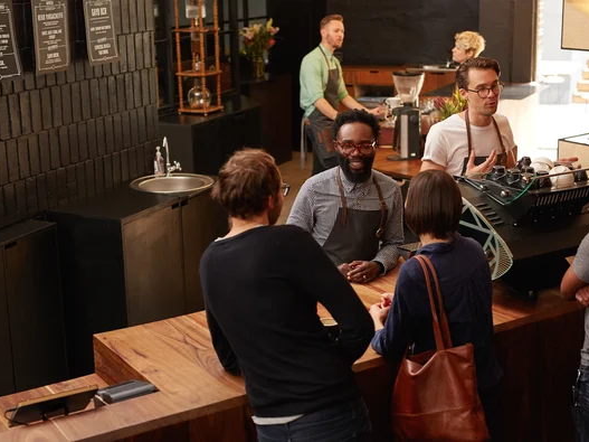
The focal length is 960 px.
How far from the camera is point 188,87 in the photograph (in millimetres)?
8421

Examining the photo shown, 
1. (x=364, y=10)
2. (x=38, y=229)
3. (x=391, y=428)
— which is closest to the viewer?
(x=391, y=428)

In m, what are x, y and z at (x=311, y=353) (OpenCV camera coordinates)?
(0.04, 0.33, 2.41)

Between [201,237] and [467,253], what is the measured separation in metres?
2.94

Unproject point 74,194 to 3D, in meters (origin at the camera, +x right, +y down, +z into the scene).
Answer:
(-1.19, -0.14, 5.16)

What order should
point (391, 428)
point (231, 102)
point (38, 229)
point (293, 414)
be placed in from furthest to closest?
point (231, 102)
point (38, 229)
point (391, 428)
point (293, 414)

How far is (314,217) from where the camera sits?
3670 mm

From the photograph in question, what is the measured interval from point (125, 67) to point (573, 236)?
308cm

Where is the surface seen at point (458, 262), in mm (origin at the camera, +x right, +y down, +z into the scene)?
(453, 114, 2643)

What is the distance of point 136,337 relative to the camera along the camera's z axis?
3.20 metres

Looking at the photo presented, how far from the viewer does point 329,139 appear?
690 centimetres

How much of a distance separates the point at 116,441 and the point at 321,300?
0.69 meters

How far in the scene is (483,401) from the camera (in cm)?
281

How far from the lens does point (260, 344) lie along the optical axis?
2.40 metres

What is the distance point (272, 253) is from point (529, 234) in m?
1.21

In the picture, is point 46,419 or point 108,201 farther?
point 108,201

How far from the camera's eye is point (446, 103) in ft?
20.5

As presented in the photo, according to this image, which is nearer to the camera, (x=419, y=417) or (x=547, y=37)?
(x=419, y=417)

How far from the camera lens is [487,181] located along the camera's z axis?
3.30 m

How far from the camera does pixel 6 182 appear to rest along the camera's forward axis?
4.61m

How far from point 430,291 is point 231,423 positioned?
675 millimetres

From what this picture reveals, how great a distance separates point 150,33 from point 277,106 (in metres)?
4.58

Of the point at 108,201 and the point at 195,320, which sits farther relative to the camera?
the point at 108,201
